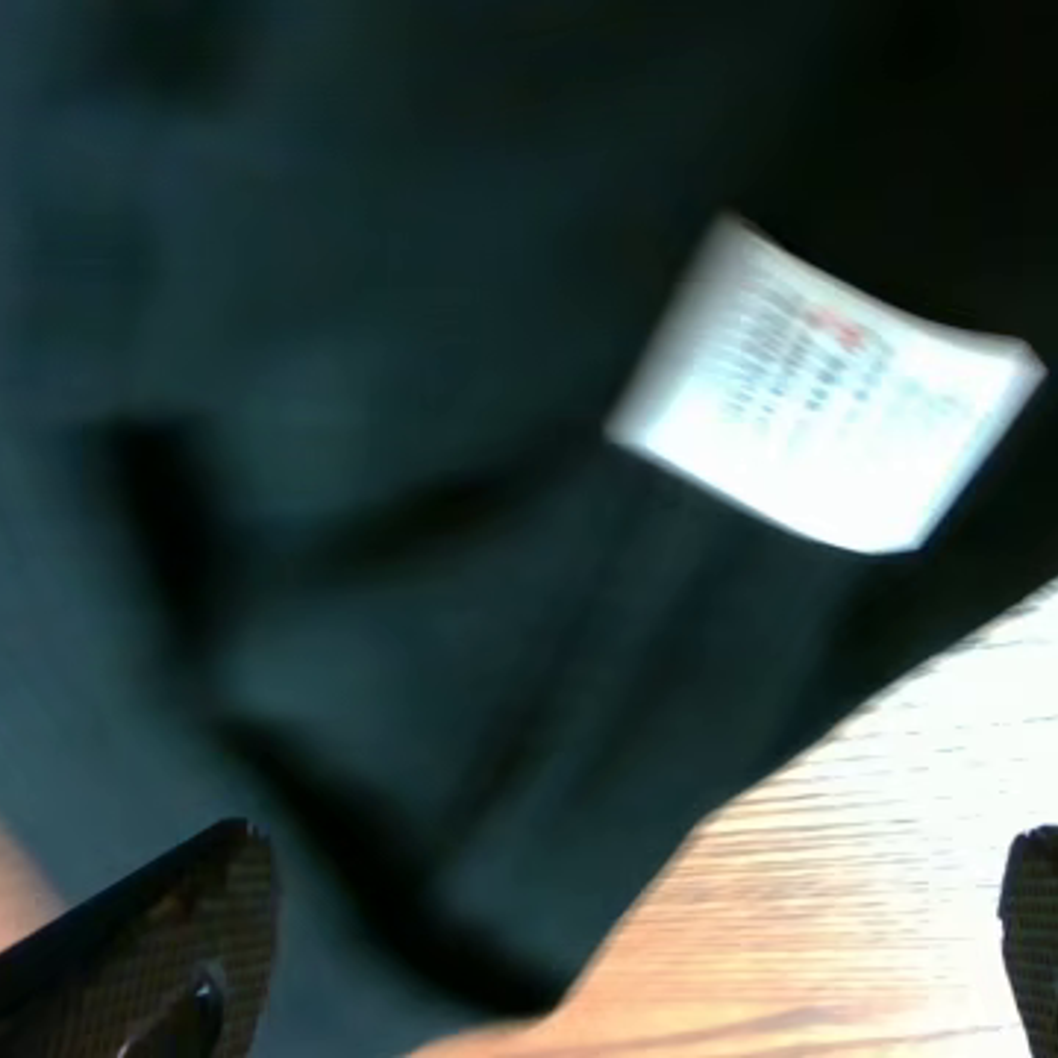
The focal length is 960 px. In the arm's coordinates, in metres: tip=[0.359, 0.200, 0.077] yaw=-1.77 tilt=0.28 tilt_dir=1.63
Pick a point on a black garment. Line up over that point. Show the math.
Black garment: at (192, 274)
Where the gripper would land: (768, 508)
Offset right in the picture ≈ -0.108 m
Offset up in the picture ≈ 0.033 m
Picture right, in the arm's axes = (cos(yaw), sin(yaw)) = (cos(-1.77), sin(-1.77)) = (-0.198, -0.980)
Picture up, in the arm's axes = (-sin(yaw), cos(yaw)) = (0.980, -0.198)
Move = offset right × picture right + offset up × picture up = -0.108 × (-0.198, -0.980) + 0.033 × (0.980, -0.198) = (0.054, 0.099) m
New position = tip + move = (0.359, 0.200) + (0.054, 0.099) = (0.413, 0.299) m
Length of the move = √(0.054² + 0.099²) = 0.113 m
Lined up already (within 0.02 m)? 0.113 ≥ 0.02, so no
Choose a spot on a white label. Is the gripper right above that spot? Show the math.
White label: at (827, 407)
Where the gripper would land: (768, 508)
Offset right in the picture ≈ 0.008 m
Offset up in the picture ≈ 0.020 m
Picture right, in the arm's axes = (cos(yaw), sin(yaw)) = (cos(-1.77), sin(-1.77)) = (-0.198, -0.980)
Picture up, in the arm's axes = (-sin(yaw), cos(yaw)) = (0.980, -0.198)
Move = offset right × picture right + offset up × picture up = 0.008 × (-0.198, -0.980) + 0.020 × (0.980, -0.198) = (0.018, -0.012) m
New position = tip + move = (0.359, 0.200) + (0.018, -0.012) = (0.377, 0.188) m
Length of the move = √(0.018² + (-0.012)²) = 0.022 m
Lined up (within 0.02 m)? 0.022 ≥ 0.02, so no
